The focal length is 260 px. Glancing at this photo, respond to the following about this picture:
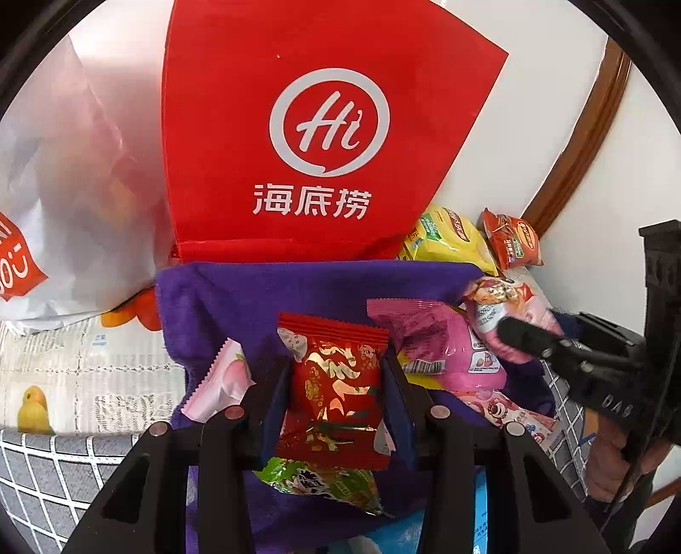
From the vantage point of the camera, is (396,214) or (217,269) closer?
(217,269)

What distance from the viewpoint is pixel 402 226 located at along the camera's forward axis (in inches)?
9.65

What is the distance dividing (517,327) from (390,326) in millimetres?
106

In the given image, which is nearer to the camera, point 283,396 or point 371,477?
point 283,396

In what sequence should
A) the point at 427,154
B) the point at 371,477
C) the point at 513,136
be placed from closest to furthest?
the point at 371,477, the point at 427,154, the point at 513,136

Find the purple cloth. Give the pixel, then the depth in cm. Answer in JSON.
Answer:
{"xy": [264, 290], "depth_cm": 21.5}

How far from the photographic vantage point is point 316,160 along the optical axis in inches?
6.73

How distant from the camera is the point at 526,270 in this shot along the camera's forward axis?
18.08 inches

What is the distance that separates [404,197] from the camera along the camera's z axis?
217 mm

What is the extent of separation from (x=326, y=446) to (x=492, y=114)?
457mm

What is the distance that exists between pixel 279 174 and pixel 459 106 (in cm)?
15.1

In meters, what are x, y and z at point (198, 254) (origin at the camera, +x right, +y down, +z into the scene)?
(-0.118, -0.036, 0.201)

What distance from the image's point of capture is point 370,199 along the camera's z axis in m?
0.21

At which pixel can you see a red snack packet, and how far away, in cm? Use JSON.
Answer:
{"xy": [336, 384], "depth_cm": 10.1}

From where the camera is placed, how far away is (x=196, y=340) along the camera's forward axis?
158mm

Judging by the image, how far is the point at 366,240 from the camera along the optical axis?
0.25m

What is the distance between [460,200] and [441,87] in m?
0.32

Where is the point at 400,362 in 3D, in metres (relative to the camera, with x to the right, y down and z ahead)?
(0.050, 0.051, 0.195)

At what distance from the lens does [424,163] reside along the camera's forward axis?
19.2 centimetres
